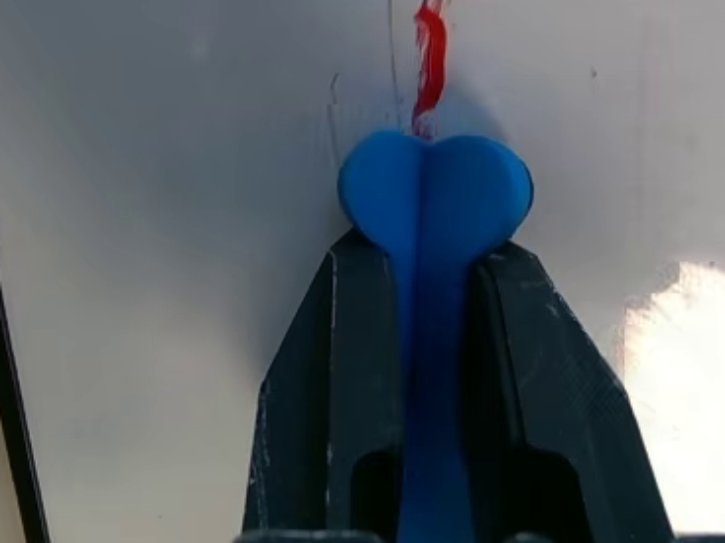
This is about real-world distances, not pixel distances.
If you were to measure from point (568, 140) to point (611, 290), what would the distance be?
0.100ft

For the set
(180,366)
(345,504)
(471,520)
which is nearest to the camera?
(345,504)

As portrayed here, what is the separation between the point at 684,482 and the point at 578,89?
0.276ft

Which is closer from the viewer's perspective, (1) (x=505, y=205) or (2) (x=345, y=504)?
(2) (x=345, y=504)

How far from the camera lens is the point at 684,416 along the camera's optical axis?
0.15 m

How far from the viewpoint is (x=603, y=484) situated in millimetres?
77

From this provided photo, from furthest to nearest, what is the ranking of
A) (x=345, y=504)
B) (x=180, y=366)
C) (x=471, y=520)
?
(x=180, y=366) > (x=471, y=520) > (x=345, y=504)

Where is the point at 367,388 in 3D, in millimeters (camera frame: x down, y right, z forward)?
(13, 1, 86)

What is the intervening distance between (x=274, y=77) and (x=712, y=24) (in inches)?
2.98

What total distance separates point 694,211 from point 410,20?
0.06m

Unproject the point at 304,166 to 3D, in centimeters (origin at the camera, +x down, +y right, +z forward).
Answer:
(-1.9, -1.1, 14.0)

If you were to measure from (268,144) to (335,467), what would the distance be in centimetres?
7.6

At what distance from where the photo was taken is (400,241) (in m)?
0.11

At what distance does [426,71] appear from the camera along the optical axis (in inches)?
5.24

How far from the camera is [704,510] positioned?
16.3cm

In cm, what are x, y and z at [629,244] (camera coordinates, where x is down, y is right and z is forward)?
(-0.5, 4.9, 14.3)

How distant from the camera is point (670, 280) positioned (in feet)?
0.48

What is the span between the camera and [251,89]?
136 mm

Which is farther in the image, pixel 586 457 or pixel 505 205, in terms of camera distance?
pixel 505 205

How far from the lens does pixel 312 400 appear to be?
8.7 centimetres

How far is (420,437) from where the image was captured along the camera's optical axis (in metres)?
0.11

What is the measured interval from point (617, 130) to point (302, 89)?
0.185 feet
